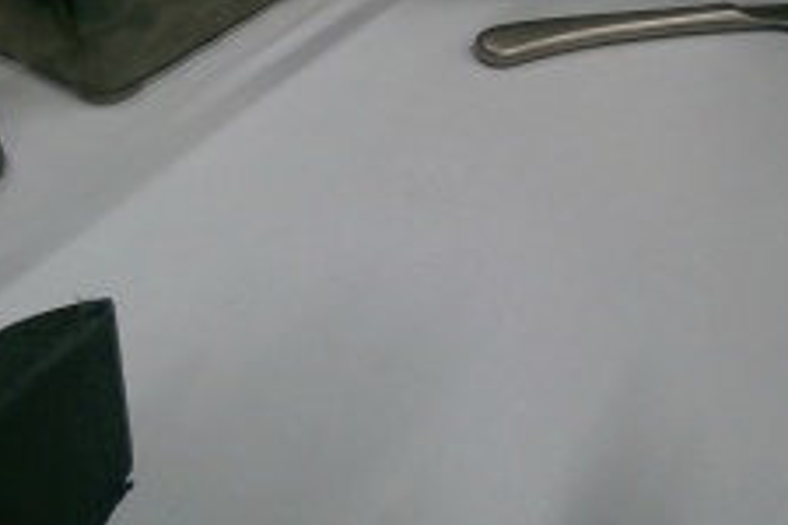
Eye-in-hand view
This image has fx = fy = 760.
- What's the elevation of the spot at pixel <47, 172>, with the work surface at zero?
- ~0.0 centimetres
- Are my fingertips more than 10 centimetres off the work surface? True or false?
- false
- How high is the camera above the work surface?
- ~14.0 centimetres
